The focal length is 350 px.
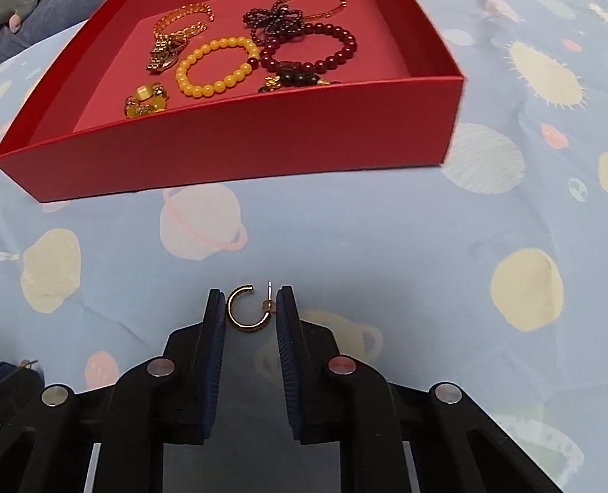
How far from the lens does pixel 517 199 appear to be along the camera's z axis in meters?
0.14

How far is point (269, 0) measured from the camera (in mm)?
250

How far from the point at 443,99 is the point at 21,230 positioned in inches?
9.54

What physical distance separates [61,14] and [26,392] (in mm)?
993

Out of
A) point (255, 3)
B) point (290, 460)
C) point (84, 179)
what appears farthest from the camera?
point (255, 3)

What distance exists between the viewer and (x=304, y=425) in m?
0.07

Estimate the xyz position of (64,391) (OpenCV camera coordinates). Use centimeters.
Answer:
(-5.0, 3.4, 5.8)

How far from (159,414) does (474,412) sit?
0.218 ft

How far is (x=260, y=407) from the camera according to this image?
0.12 m

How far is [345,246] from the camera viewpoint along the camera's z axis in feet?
0.46

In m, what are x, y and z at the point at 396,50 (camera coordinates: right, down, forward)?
(0.064, -0.123, 0.194)

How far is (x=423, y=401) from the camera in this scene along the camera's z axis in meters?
0.07

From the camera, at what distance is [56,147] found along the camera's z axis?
0.13m

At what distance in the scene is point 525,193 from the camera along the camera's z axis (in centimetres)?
13.8

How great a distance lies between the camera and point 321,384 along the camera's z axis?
7.5 cm

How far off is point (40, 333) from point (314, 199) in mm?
153

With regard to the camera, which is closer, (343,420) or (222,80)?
(343,420)

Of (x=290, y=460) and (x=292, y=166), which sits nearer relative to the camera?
(x=290, y=460)

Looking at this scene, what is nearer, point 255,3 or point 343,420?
point 343,420

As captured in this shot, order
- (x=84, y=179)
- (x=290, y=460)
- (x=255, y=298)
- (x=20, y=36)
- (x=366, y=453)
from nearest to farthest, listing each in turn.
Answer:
1. (x=366, y=453)
2. (x=290, y=460)
3. (x=255, y=298)
4. (x=84, y=179)
5. (x=20, y=36)

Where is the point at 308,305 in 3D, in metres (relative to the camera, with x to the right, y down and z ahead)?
(0.002, 0.022, 0.131)

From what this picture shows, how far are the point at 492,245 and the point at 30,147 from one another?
8.58 inches
